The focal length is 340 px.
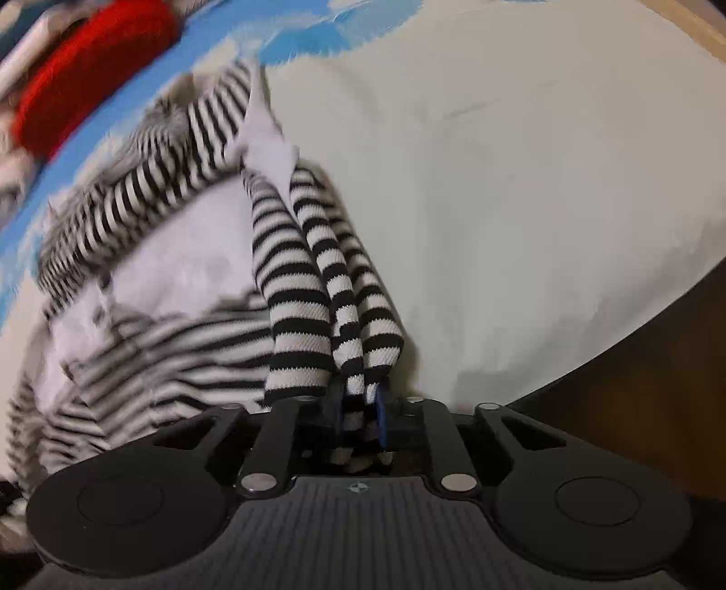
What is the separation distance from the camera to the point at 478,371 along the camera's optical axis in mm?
167

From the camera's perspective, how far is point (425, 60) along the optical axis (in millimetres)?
268

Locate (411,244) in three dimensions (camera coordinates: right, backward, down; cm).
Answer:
(3.0, -20.0, -3.7)

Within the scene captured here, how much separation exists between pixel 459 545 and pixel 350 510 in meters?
0.019

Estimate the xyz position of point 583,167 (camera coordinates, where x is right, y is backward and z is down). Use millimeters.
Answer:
(154, -185, -96)

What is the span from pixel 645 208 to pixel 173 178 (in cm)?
38.3

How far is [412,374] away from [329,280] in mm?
66

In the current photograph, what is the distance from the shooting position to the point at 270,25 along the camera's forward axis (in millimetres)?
430

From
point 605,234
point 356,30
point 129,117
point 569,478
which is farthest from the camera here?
point 129,117

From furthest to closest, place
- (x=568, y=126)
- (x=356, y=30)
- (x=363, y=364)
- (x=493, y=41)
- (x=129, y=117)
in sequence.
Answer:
(x=129, y=117), (x=356, y=30), (x=493, y=41), (x=568, y=126), (x=363, y=364)

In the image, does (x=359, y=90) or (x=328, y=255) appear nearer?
(x=328, y=255)

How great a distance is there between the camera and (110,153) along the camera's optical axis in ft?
1.434

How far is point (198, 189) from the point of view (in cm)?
27.4

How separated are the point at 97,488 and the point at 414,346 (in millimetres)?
158

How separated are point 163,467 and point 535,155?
10.08 inches

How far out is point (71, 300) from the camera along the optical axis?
0.298m

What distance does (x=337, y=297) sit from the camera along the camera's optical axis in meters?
0.155

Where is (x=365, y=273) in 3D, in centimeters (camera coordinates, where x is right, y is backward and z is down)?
(0.2, -19.0, -1.8)

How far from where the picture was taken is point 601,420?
146mm

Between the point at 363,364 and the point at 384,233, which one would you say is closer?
the point at 363,364

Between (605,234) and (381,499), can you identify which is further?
(605,234)

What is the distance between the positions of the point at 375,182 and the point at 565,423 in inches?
7.59

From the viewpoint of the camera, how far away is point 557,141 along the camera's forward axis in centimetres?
19.7
